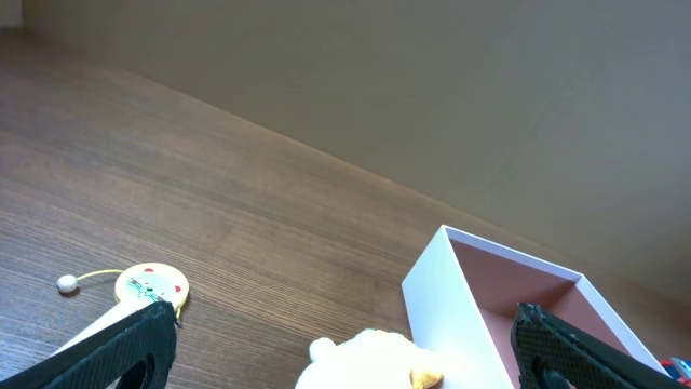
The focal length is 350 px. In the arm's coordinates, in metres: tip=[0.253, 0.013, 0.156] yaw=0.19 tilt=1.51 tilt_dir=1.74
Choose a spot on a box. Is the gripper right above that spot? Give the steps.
Box: at (473, 314)
Going straight down, the gripper lands: below the image
Gap right in the image ~ 0.141 m
Gap up in the image ~ 0.121 m
Image right, in the arm's axes = (cos(yaw), sin(yaw)) = (cos(0.19), sin(0.19)) = (0.982, 0.189)
Image up, in the arm's axes = (-sin(yaw), cos(yaw)) = (-0.189, 0.982)
Move = gap right * image right + gap up * image up = 0.141 * (0.982, 0.189) + 0.121 * (-0.189, 0.982) = (0.116, 0.145) m
Goal = tip + move = (0.253, 0.013) + (0.116, 0.145) = (0.369, 0.158) m
Distance to move = sqrt(0.116**2 + 0.145**2) = 0.186 m
Lined up (within 0.02 m)? 0.186 >= 0.02, so no
